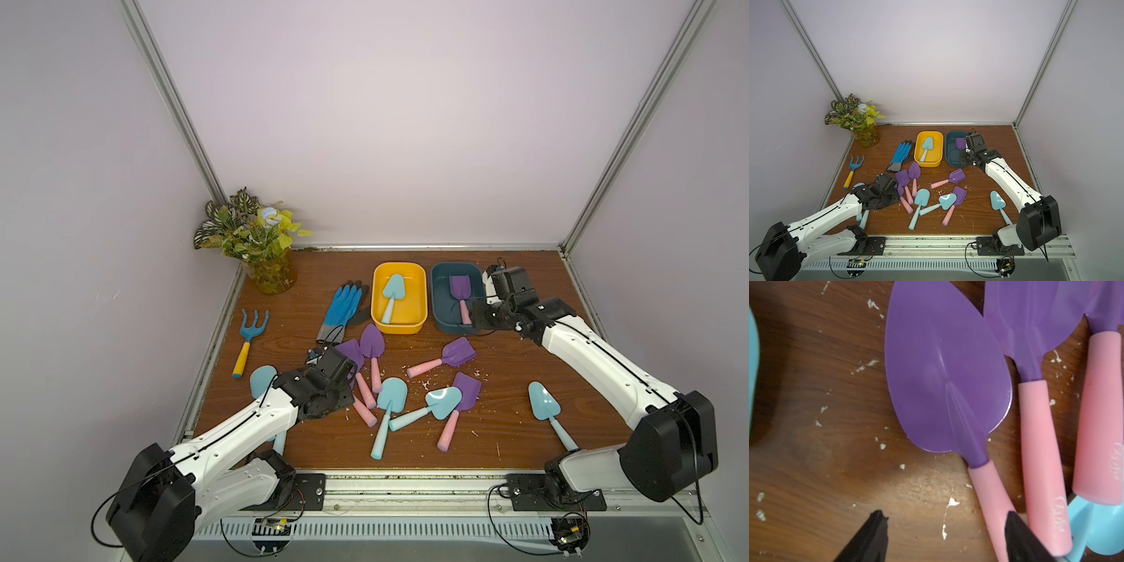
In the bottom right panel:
Needed: the hand-frame displacement taking the fingertips to the pointed purple shovel at (944, 376). Use cm. No need to be exact. Digits only. Positive means left and up and forward. Answer: 0, 4, 5
